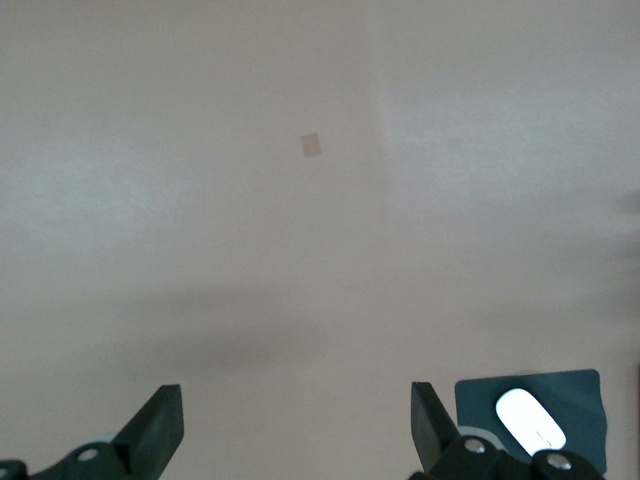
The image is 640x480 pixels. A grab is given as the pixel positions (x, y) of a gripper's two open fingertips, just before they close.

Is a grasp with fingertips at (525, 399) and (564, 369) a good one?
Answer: No

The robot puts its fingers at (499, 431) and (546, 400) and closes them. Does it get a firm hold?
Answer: Yes

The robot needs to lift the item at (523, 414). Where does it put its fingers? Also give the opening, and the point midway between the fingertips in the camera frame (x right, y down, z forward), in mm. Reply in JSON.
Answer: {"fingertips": [[502, 434], [546, 401]], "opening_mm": 78, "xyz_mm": [288, 249, 550]}

